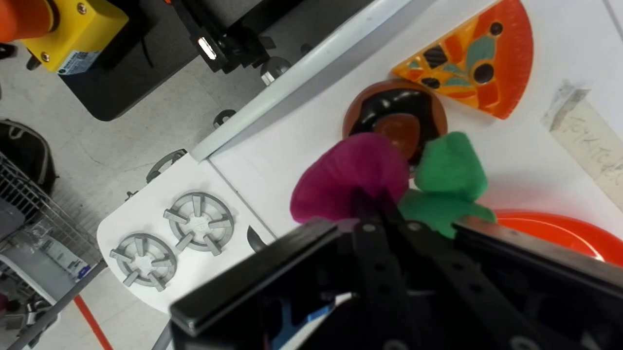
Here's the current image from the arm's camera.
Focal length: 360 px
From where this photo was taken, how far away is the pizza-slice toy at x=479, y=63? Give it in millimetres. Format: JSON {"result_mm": 191}
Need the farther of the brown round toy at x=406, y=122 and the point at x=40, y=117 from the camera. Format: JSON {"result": "point at x=40, y=117"}
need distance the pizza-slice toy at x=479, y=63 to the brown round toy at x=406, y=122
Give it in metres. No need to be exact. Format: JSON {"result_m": 0.05}
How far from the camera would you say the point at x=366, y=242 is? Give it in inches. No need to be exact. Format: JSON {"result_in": 5}
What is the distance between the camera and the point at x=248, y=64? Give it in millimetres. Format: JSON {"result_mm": 381}
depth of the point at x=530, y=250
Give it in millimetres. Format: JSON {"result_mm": 109}
